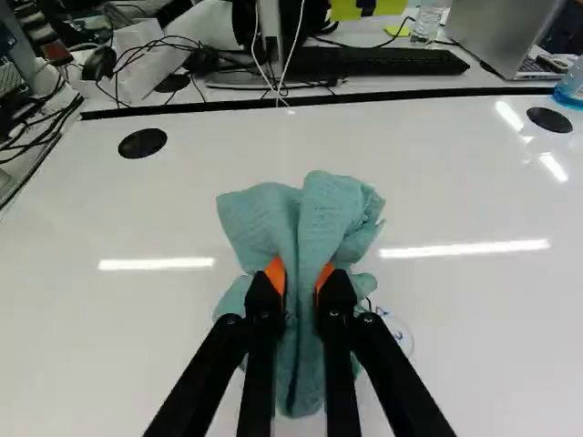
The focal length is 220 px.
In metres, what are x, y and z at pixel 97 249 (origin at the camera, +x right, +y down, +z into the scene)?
(-0.272, 0.031, 0.289)

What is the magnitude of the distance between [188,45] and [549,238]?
0.833 metres

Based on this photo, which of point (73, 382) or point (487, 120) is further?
point (487, 120)

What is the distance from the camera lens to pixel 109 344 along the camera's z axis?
0.228 m

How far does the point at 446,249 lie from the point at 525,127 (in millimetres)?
369

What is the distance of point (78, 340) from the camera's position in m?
0.229

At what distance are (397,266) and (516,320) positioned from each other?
5.38 inches

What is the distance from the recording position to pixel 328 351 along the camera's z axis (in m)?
0.106

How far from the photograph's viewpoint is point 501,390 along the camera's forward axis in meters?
0.204

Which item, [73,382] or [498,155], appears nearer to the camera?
[73,382]

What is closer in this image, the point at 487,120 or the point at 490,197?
the point at 490,197

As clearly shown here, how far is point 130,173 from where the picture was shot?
36.8 cm

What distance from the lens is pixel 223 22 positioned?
508 millimetres

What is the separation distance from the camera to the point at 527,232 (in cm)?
29.6

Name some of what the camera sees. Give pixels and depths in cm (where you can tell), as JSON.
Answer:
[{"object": "white table", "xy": [109, 345], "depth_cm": 22.8}, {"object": "towel", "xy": [320, 208]}]

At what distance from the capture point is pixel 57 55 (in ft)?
1.805

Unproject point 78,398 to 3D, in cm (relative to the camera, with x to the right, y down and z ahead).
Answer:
(-21.5, 16.7, 20.1)

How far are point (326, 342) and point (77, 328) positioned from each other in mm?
295
